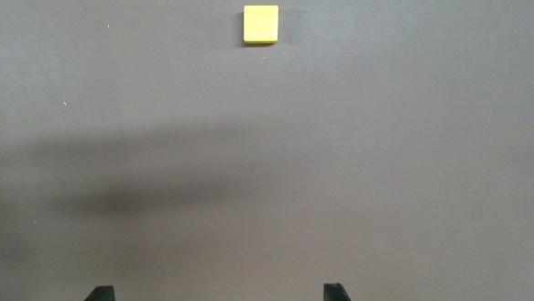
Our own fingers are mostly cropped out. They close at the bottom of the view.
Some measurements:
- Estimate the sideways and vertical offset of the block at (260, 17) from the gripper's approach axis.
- Right by 4.0 centimeters and up by 22.7 centimeters.
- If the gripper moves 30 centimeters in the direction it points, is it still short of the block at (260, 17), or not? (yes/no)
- Yes.
